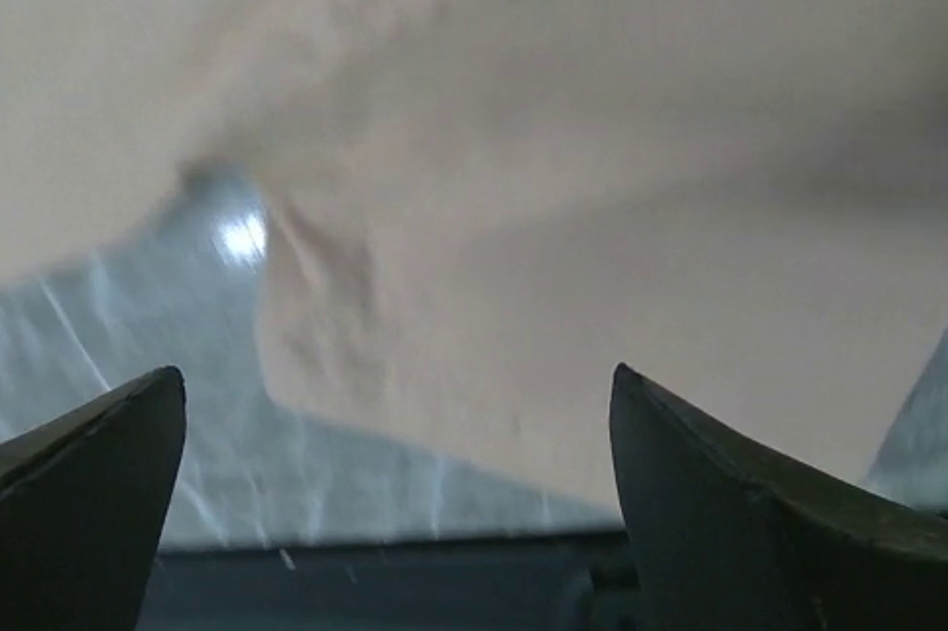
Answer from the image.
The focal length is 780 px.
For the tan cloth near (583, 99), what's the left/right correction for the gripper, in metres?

Looks like 0.045 metres right.

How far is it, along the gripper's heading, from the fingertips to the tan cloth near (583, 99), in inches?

About 3.1 inches, forward only.

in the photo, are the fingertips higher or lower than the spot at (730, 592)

The fingertips are higher in the photo.

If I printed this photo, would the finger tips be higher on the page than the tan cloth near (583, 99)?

No.

